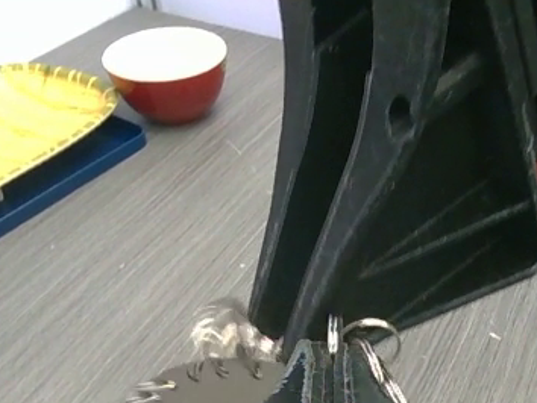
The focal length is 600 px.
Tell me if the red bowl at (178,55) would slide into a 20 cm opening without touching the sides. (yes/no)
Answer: yes
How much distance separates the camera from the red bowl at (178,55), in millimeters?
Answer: Depth: 603 mm.
